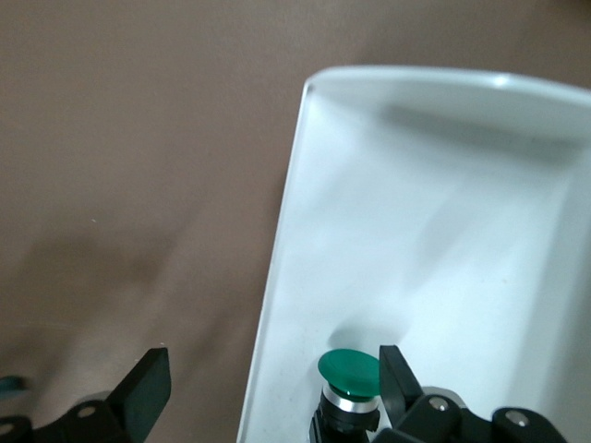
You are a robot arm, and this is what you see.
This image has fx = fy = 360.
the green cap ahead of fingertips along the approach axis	15 mm
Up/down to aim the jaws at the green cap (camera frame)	down
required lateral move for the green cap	right
